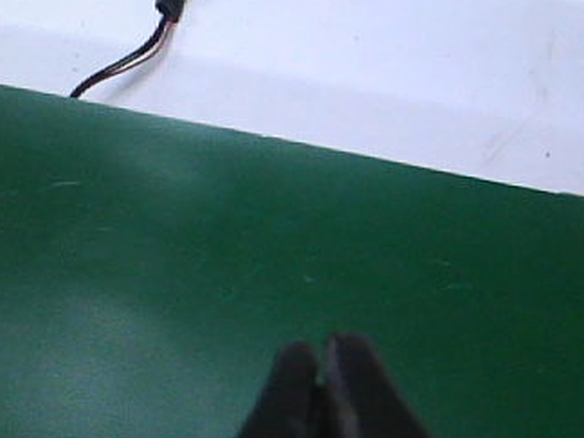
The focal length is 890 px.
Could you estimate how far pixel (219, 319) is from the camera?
30.1 centimeters

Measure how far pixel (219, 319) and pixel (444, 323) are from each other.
7.5 centimeters

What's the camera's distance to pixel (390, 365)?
29.3 centimeters

